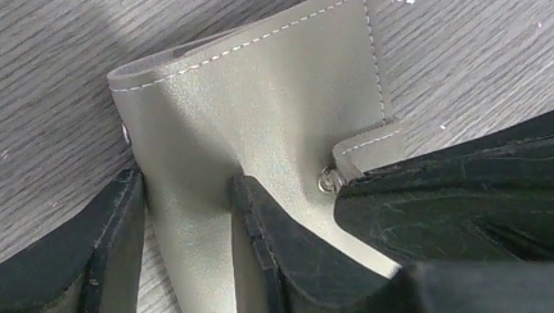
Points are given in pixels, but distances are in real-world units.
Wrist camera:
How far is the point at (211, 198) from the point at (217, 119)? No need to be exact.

approx 2 cm

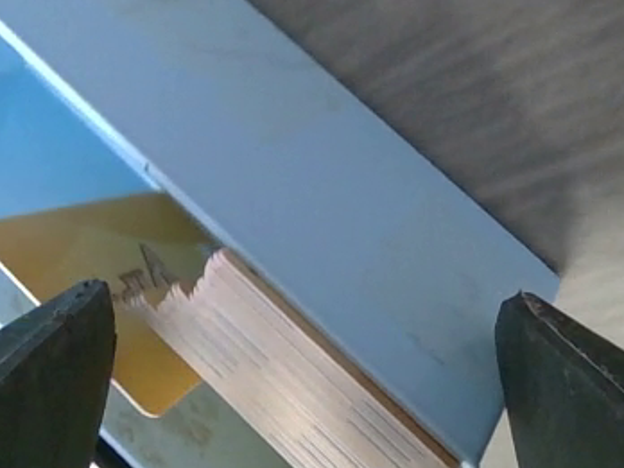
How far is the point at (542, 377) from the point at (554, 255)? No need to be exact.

approx 7 cm

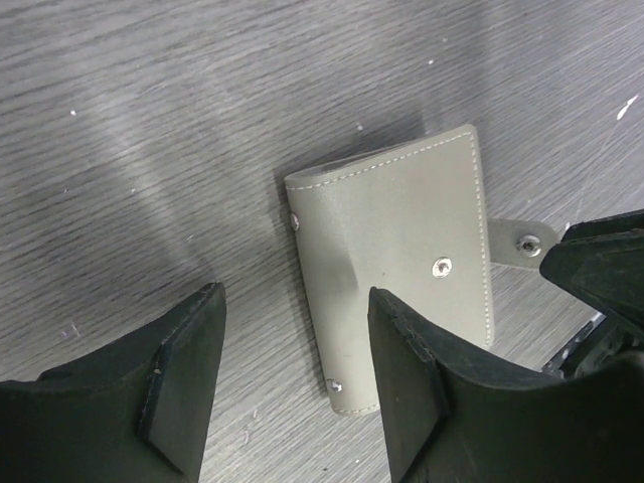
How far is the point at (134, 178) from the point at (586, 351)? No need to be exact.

approx 34 cm

